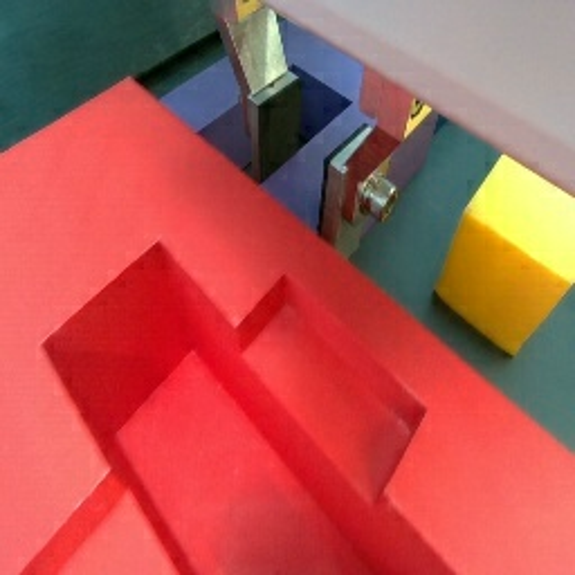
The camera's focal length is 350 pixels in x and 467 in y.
Who's closer to the camera, pixel (x=124, y=493) or pixel (x=448, y=284)? Format: JSON
Answer: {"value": "pixel (x=124, y=493)"}
Tell me the distance from the viewpoint to pixel (x=560, y=418). Report lengths in mm. No need to be exact. Format: JSON
Answer: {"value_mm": 127}
camera distance: pixel (x=369, y=151) less than pixel (x=120, y=48)? Format: JSON
Answer: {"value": true}
For my depth test, please say which of pixel (x=245, y=72) and pixel (x=55, y=50) is the farther object. Format: JSON
Answer: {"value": "pixel (x=55, y=50)"}
How far do you reckon pixel (x=245, y=72) is from pixel (x=55, y=50)? Report lengths in mm. No need to be exact. Format: JSON
Answer: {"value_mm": 149}
